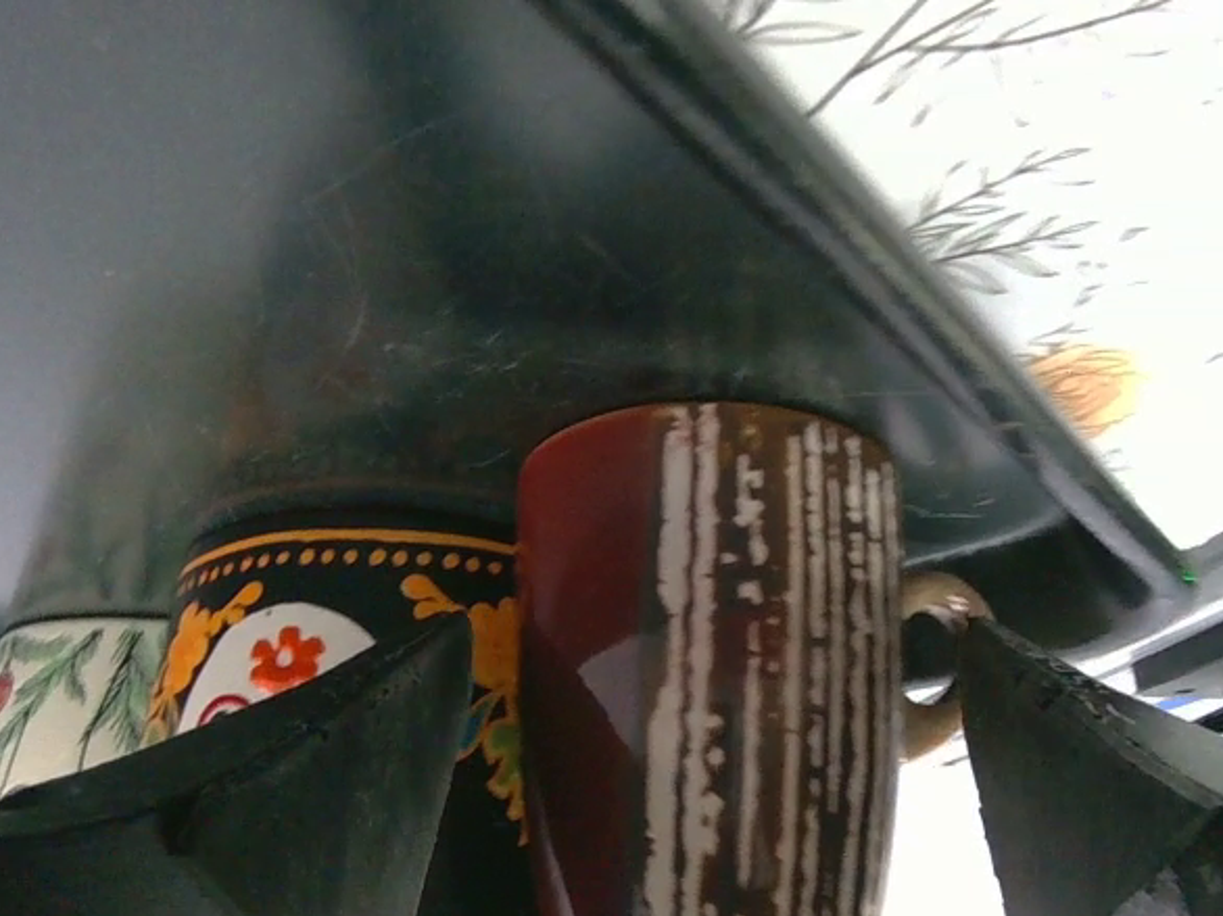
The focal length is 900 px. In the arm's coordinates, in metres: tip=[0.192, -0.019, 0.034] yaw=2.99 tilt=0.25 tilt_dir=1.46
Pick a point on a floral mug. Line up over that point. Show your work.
Floral mug: at (282, 637)
Spot straight below the gripper: (708, 478)
Error right in the picture ~ -0.076 m
Error up in the picture ~ -0.012 m
Picture right, in the arm's axes = (cos(yaw), sin(yaw)) = (cos(2.99), sin(2.99)) = (-0.989, 0.151)
Picture up, in the arm's axes = (-sin(yaw), cos(yaw)) = (-0.151, -0.989)
Move = error right * picture right + error up * picture up = -0.076 * (-0.989, 0.151) + (-0.012) * (-0.151, -0.989) = (0.077, 0.000) m
New position = tip + move = (0.192, -0.019) + (0.077, 0.000) = (0.269, -0.019) m
Length of the move = sqrt(0.077**2 + 0.000**2) = 0.077 m
Lined up already (within 0.02 m)? 0.077 >= 0.02, so no
